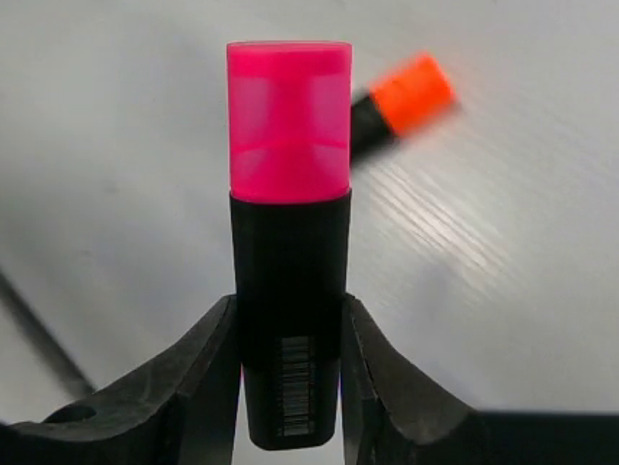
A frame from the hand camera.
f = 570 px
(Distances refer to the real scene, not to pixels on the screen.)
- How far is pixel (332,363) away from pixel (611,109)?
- 18.1 centimetres
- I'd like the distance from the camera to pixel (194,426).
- 8.1 centimetres
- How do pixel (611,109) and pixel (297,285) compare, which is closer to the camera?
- Pixel (297,285)
